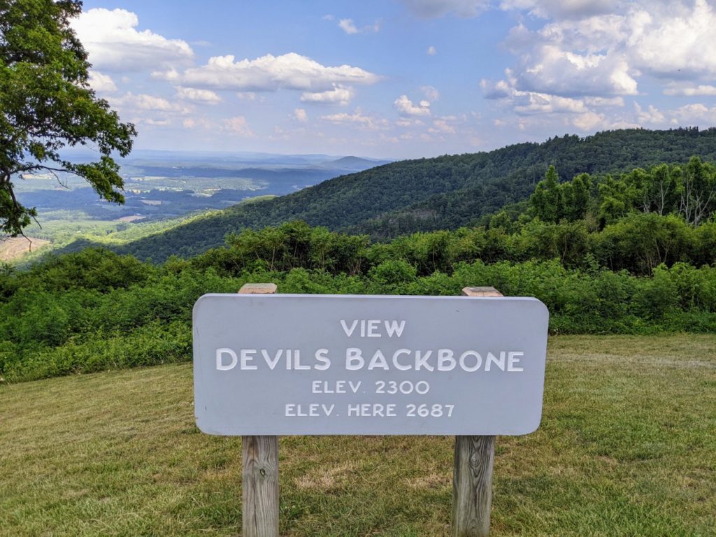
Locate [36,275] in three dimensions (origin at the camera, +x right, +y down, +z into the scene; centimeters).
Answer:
(-937, 21, 1474)

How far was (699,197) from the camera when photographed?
103 feet

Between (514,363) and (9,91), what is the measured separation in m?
9.47

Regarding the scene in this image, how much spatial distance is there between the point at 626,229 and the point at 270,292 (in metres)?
16.0

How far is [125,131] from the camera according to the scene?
10.6 m

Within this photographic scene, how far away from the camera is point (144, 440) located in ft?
13.9

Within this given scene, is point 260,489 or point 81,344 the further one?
point 81,344

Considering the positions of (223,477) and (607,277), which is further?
(607,277)

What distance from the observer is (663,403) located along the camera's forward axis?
4.80m

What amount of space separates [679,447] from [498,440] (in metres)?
1.26

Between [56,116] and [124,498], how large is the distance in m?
8.74

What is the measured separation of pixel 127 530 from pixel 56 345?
796cm

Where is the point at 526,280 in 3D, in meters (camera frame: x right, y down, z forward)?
(3.59, 0.26, 10.81)

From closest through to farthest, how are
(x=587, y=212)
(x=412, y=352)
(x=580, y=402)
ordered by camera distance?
(x=412, y=352)
(x=580, y=402)
(x=587, y=212)

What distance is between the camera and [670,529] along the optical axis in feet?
8.51

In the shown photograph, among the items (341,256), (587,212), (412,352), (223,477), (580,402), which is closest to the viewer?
(412,352)

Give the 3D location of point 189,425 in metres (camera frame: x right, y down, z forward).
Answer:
(-1.52, 1.41, 4.57)

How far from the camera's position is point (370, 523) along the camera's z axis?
2.79m

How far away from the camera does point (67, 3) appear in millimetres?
11422

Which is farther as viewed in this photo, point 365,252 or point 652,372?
point 365,252

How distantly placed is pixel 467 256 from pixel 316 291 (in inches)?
276

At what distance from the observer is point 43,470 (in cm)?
379

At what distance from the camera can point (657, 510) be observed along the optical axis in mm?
2777
